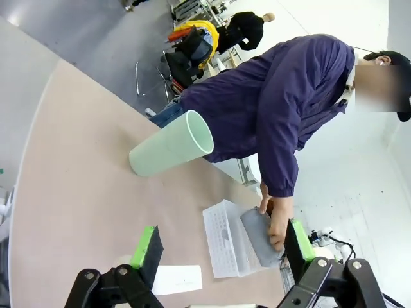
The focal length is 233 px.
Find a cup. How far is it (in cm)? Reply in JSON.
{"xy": [170, 153], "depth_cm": 41.6}
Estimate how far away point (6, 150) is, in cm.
23.7
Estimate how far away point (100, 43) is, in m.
2.022
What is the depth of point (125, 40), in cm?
247.3
